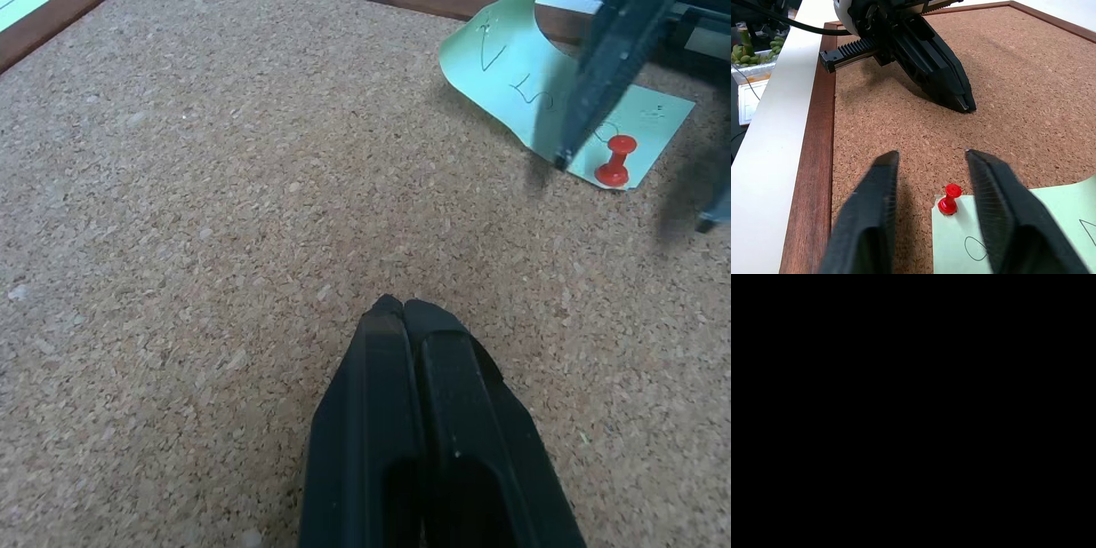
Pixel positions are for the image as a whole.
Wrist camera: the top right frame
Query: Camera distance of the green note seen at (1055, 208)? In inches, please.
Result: Looks like 3.8 in.
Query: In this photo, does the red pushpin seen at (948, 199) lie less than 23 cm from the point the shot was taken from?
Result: yes
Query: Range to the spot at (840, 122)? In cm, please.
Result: The spot at (840, 122) sits about 15.0 cm away.
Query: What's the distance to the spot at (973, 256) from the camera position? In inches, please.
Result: About 3.3 in.
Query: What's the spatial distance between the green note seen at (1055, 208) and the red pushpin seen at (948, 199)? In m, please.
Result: ~0.047 m
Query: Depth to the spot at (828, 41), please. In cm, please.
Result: 26.3 cm.
